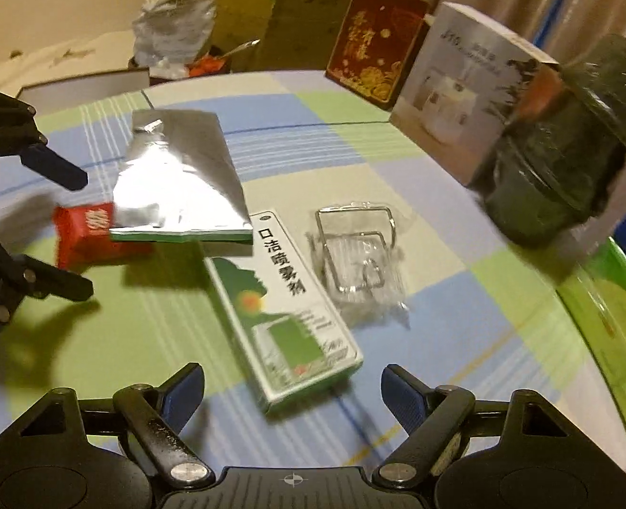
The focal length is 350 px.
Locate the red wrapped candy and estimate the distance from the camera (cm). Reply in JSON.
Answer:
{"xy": [92, 236], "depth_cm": 18.4}

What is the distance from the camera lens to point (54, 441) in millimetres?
51

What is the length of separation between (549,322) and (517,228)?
104mm

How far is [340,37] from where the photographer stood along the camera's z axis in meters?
0.427

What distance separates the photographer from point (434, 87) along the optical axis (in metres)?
0.368

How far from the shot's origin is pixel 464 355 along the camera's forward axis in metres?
0.234

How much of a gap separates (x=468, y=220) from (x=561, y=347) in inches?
6.31

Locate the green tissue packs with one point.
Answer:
(618,312)

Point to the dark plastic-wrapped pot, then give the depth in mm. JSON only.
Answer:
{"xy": [570, 145], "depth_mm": 263}

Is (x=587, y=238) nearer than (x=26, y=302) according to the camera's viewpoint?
No

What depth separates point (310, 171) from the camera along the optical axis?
317 mm

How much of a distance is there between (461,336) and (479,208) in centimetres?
18.5

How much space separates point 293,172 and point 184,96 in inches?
6.56

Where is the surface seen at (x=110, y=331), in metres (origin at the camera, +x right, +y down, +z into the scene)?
(-0.112, 0.041, 0.172)

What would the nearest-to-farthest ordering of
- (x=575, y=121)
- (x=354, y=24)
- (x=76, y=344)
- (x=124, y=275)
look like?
(x=76, y=344) < (x=124, y=275) < (x=575, y=121) < (x=354, y=24)

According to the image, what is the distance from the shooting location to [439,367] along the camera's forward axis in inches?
8.70

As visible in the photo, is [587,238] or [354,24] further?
[354,24]

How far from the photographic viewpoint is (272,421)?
0.170 meters

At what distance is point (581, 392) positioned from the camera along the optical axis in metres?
0.245

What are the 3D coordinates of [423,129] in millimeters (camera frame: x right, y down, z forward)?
(134, -153, 402)

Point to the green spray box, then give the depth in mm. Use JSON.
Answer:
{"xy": [282, 310], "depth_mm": 181}
